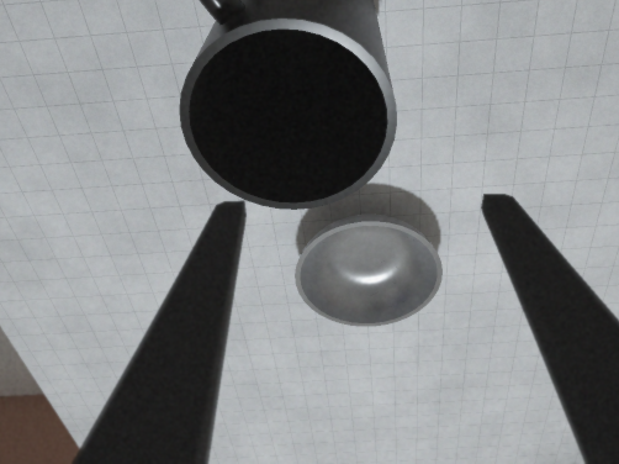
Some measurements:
Prompt: Compute the lateral displacement of the mug from the center of the fingertips. Use centimeters. Round it. Positive means left.
Response: 3

Prompt: L/R offset to the bowl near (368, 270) from the tips, in centimeters? Round it. Count left as positive.
Response: -2

Prompt: What is the lateral distance, with direction, from the gripper tips to pixel (201, 157), in centimeters? Round it. Positive means left.
Response: 5

Prompt: How far must the jaws travel forward to reach the level of the mug, in centimeters? Round it.
Response: 15

Prompt: What's the fingertip-to-target distance if the target is pixel (110, 322), in centimeters? Round it.
Response: 31

Prompt: How far should the end effector advance along its axis to be level with the bowl, in centimeters? Round it.
Response: 15

Prompt: Suppose you drive the end effector forward by 30 centimeters. Would you still come up short of pixel (4, 198)? Yes or no?
Response: No

